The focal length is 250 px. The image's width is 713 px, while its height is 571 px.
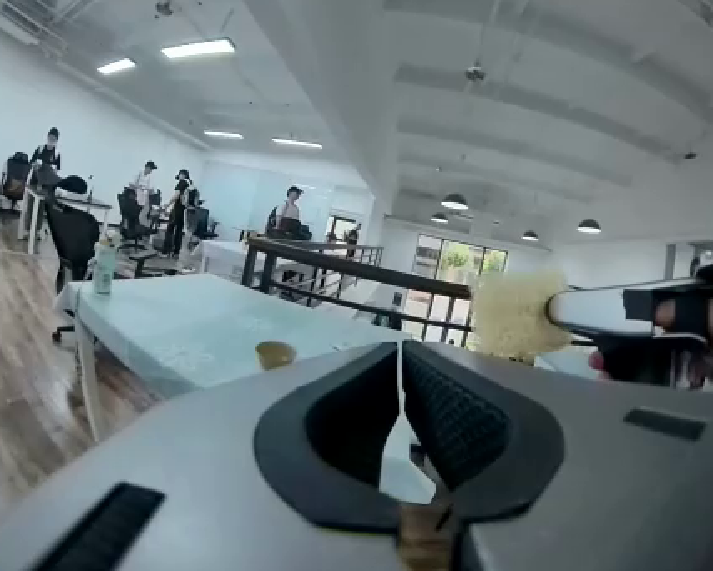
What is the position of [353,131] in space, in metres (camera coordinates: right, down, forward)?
(-0.076, -1.544, 2.242)

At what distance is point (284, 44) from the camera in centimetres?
101.6

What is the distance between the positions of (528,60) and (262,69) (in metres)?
3.848

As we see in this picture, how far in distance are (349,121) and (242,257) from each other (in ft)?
5.433

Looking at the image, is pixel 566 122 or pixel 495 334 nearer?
pixel 495 334

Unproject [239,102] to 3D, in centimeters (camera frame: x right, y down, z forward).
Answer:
(-255.3, -353.3, 413.7)

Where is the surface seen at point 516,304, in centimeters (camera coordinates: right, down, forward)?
(12.5, 2.0, 17.8)

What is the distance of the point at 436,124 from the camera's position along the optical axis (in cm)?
371.7

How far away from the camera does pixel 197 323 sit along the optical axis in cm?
82.9

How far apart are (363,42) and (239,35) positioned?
2.059 m

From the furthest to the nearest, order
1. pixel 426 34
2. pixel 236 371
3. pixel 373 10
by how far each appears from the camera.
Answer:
pixel 426 34 → pixel 373 10 → pixel 236 371

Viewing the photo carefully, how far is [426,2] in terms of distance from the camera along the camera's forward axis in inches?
53.69

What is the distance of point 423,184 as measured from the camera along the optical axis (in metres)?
5.464

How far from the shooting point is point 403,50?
227.3cm

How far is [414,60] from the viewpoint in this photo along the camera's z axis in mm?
2404

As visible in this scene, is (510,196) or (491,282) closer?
(491,282)

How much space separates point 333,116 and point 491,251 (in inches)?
192.96

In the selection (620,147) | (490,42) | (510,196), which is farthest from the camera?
(510,196)

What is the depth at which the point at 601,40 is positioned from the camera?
37.66 inches

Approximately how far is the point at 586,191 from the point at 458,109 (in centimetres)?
391.3

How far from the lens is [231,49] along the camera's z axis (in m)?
1.810

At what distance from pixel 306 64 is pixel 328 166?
3.981 m

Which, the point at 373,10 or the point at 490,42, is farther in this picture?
the point at 490,42
